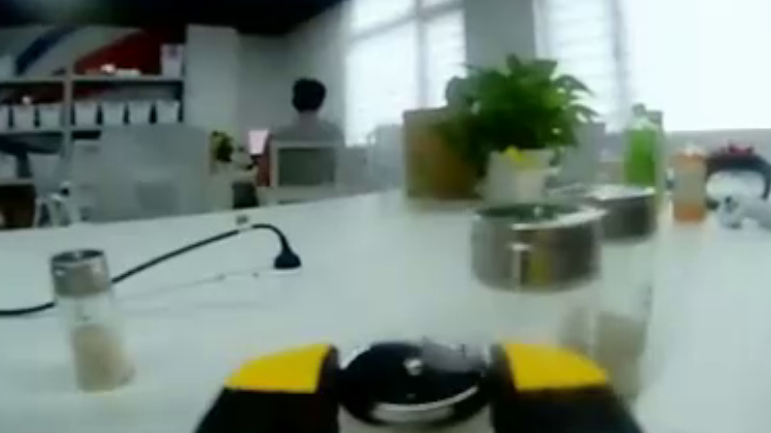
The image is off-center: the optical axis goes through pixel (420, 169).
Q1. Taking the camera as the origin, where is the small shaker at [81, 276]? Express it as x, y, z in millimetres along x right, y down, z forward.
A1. (-206, 74, 199)

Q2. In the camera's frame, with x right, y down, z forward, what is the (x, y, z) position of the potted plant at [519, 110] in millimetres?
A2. (239, -107, 1000)

